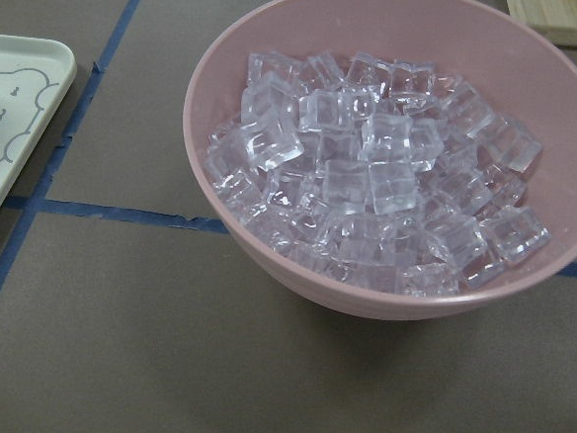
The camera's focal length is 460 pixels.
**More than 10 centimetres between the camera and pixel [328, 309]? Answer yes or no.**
Yes

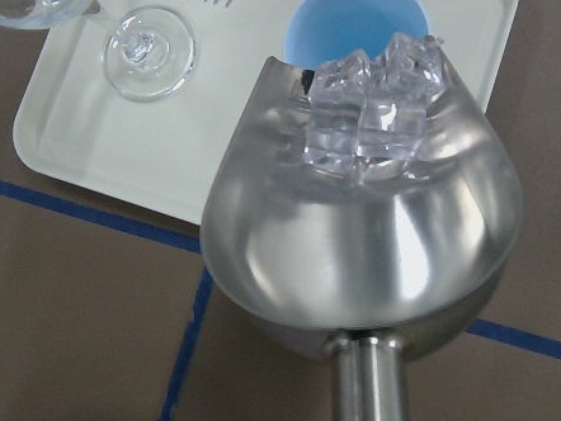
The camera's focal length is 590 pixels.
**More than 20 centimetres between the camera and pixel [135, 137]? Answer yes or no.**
Yes

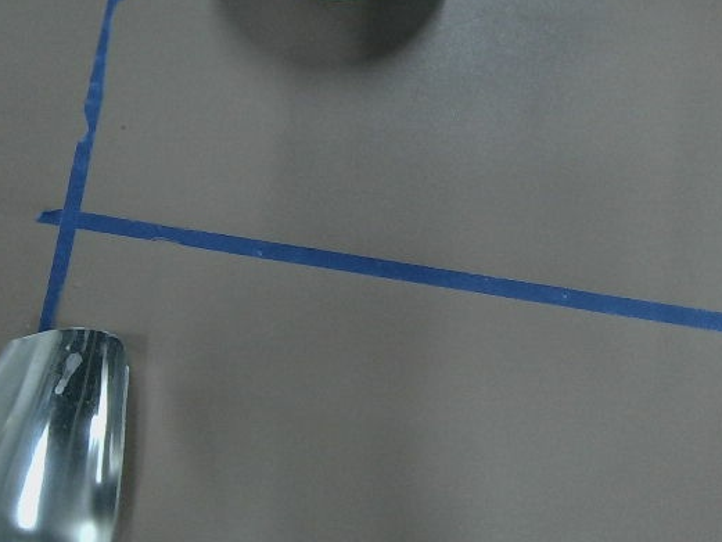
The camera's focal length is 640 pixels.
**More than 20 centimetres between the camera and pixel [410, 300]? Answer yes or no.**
Yes

